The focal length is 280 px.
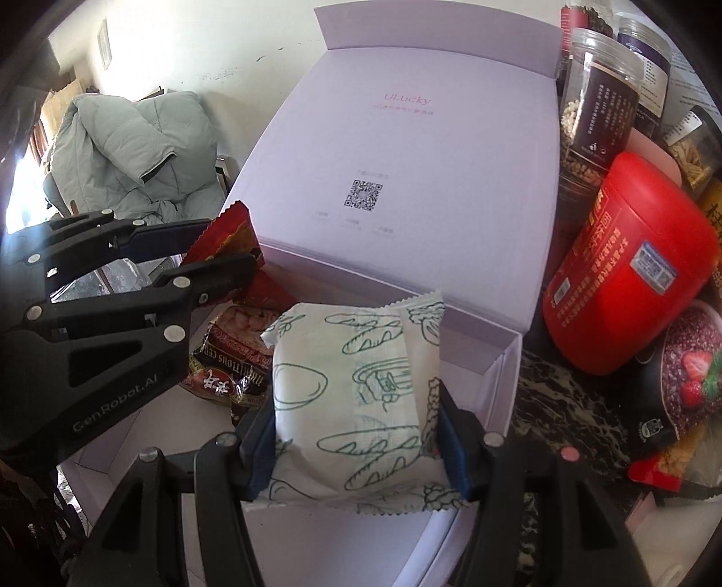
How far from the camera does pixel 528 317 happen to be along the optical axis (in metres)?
0.125

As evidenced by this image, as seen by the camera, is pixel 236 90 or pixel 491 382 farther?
pixel 236 90

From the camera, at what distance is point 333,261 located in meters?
0.157

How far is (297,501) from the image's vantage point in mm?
73

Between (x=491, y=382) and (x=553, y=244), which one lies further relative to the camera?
(x=553, y=244)

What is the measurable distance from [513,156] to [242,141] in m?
0.695

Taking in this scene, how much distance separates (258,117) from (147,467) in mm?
676

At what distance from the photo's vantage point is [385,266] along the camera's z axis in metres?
0.148

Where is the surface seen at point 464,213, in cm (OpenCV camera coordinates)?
(5.8, -5.4, 13.8)

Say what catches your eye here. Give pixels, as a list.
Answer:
- grey-green jacket [131, 154]

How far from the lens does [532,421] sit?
153 millimetres

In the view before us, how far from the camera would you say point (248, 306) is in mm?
166

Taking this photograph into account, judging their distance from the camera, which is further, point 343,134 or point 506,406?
point 343,134

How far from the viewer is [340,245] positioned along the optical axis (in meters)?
0.156

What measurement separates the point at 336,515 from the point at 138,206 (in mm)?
750

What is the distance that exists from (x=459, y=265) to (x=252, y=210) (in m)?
0.142

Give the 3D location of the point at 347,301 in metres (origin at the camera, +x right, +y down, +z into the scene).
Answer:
(-0.007, -0.007, 0.178)

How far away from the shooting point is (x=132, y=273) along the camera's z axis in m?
0.143
